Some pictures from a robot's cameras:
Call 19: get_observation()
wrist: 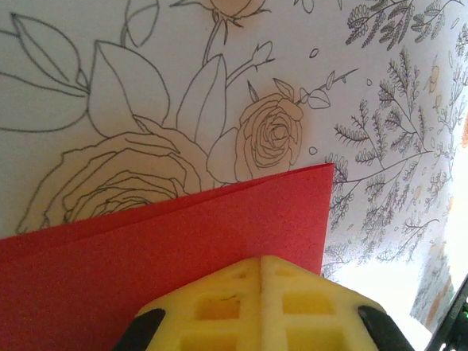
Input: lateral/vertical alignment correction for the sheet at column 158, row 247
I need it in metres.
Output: left by 0.023, then up by 0.025
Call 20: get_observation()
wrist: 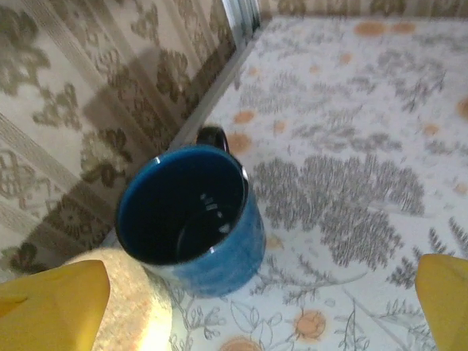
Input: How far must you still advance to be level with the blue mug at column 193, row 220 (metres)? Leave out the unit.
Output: 0.154
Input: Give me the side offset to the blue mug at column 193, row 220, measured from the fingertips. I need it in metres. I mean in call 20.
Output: left by 0.057
